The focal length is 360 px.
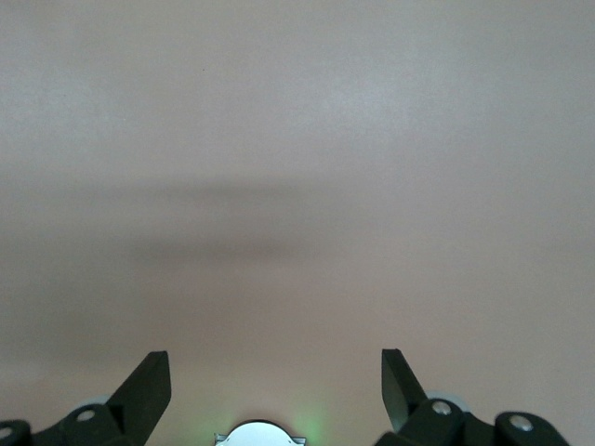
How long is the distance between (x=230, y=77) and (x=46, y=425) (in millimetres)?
809

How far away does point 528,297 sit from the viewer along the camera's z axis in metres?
0.649

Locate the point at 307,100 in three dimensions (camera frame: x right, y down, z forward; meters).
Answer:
(0.012, -0.199, 0.579)

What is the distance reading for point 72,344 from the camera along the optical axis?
708 mm

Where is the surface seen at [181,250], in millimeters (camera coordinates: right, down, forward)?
(-214, 47, 651)

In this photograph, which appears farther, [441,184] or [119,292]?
[119,292]

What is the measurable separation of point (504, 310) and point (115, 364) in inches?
29.87

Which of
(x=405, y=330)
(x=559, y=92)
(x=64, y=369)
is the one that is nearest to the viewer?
(x=559, y=92)

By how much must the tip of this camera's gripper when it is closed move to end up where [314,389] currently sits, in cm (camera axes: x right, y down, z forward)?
(4.0, 27.0, 55.0)

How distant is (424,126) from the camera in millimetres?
583

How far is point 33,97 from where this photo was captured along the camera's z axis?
59.2cm

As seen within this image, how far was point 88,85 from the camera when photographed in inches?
23.05

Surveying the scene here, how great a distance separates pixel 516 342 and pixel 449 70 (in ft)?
1.669

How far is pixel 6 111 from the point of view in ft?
1.966

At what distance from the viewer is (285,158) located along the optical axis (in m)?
0.603

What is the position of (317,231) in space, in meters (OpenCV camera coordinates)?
(0.031, 0.013, 0.632)

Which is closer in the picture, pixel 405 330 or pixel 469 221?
pixel 469 221

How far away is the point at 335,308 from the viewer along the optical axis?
0.668 m

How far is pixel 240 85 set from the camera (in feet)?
1.893

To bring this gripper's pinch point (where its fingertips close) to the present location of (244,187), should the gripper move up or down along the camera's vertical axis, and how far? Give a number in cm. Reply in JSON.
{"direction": "up", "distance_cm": 12.4}

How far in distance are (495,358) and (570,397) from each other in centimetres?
17.5

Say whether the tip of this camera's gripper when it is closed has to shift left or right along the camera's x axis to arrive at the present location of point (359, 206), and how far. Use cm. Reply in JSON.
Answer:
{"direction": "right", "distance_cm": 11.3}

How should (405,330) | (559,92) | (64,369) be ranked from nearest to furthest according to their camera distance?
(559,92), (405,330), (64,369)

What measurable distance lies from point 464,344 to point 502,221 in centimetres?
24.3

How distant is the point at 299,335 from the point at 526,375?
446mm

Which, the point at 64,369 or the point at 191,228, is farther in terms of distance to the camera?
the point at 64,369

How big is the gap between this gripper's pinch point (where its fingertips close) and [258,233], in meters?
0.479
